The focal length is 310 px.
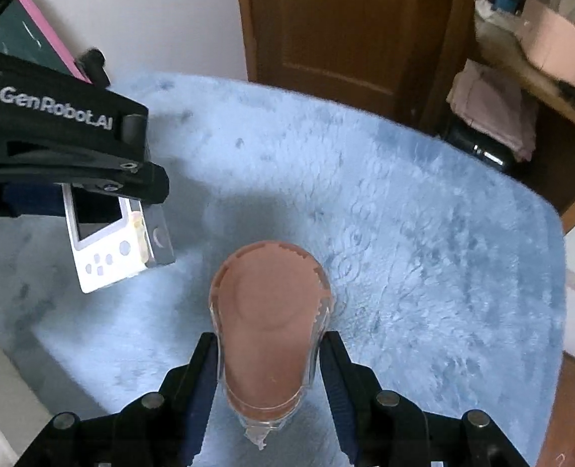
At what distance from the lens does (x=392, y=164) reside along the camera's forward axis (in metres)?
0.289

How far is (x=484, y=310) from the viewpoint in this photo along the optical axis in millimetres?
209

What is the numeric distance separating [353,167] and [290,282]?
20.6cm

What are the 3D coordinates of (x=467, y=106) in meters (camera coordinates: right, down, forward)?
(0.477, -0.345, 0.676)

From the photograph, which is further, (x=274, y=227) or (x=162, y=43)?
(x=162, y=43)

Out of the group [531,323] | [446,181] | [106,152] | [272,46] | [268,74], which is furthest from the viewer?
[268,74]

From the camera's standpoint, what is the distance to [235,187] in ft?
0.913

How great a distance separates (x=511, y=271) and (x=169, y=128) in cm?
38.8

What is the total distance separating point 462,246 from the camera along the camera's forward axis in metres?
0.240

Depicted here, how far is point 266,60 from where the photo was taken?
1295mm

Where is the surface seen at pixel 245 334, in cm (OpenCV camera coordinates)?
(-1.4, 3.4, 10.0)

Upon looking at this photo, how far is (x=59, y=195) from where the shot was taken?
14.2cm

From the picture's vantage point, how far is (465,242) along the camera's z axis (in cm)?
24.2

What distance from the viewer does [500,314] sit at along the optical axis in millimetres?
206

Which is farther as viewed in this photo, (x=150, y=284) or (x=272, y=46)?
(x=272, y=46)

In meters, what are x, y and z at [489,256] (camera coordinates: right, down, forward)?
(0.180, 0.016, 0.234)

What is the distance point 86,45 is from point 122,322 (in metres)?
0.846

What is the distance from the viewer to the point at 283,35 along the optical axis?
114.3cm

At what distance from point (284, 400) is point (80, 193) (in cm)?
14.7

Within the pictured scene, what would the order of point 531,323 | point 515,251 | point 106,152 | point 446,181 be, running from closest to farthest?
point 106,152
point 531,323
point 515,251
point 446,181

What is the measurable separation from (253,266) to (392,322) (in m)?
0.144

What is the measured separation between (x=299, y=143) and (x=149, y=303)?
207 millimetres
